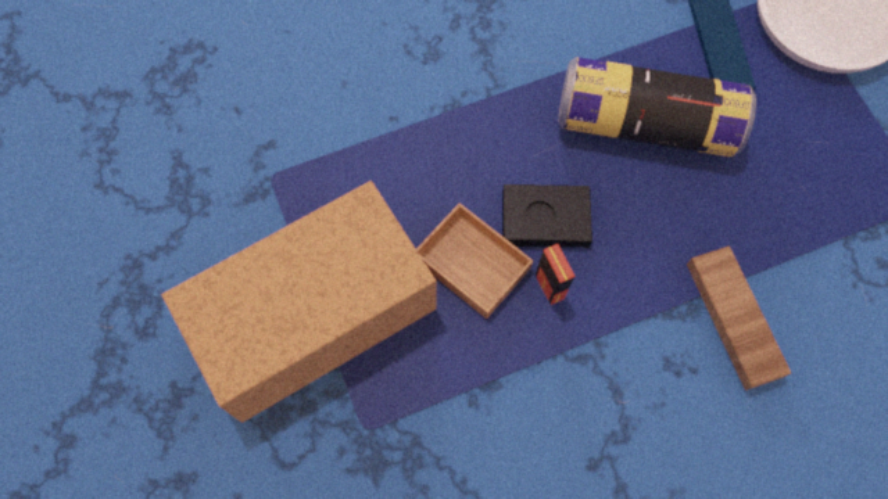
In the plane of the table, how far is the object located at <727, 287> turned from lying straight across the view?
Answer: Approximately 72 degrees
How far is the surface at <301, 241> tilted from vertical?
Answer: Approximately 90 degrees
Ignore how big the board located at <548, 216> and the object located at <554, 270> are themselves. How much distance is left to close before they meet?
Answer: Approximately 1.7 centimetres
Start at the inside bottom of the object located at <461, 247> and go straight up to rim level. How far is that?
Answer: Approximately 1.4 centimetres
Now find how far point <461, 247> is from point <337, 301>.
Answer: Approximately 11.7 centimetres
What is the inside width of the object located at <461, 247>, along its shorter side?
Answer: Approximately 4.7 centimetres
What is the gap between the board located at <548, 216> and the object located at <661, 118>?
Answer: Approximately 4.1 centimetres
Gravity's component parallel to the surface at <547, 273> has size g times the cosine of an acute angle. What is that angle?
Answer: Approximately 1 degree
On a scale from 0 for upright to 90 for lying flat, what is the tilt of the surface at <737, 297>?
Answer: Approximately 90 degrees
